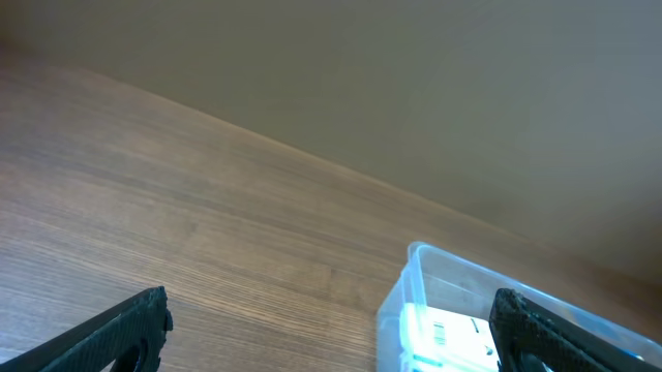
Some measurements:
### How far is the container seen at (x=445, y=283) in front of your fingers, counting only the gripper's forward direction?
18.8 cm

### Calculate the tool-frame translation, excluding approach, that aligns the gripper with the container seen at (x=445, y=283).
11.3 cm to the right, then 16.3 cm down

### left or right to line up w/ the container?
right

